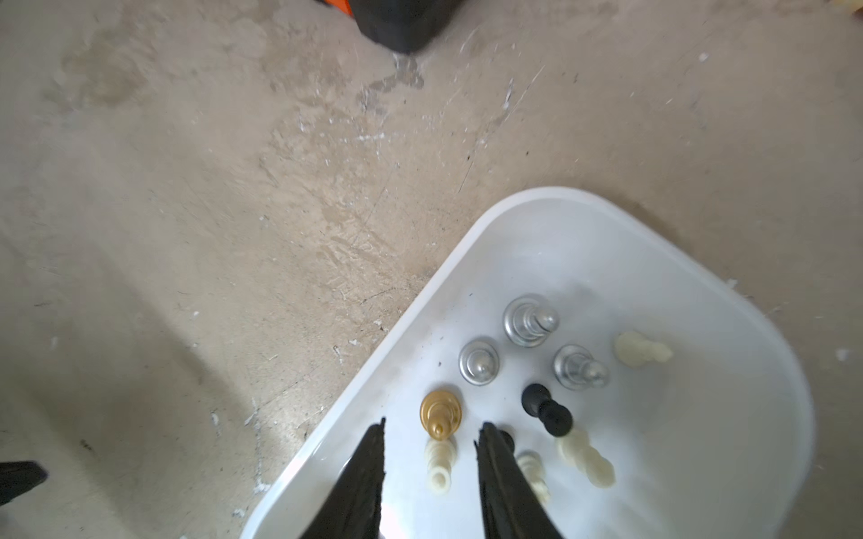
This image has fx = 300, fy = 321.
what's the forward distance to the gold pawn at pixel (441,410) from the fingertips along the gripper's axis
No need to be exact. Looking down the gripper's axis, the fingertips are behind the gold pawn at pixel (441,410) by 6 cm.
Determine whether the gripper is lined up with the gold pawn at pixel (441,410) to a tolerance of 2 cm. no
